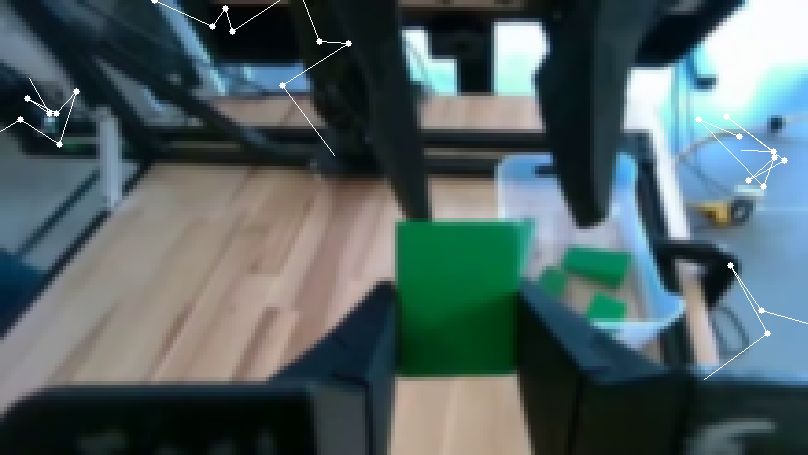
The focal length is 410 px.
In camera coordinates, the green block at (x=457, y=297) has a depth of 9.7 centimetres.
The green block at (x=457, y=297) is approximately 2.7 centimetres in width.
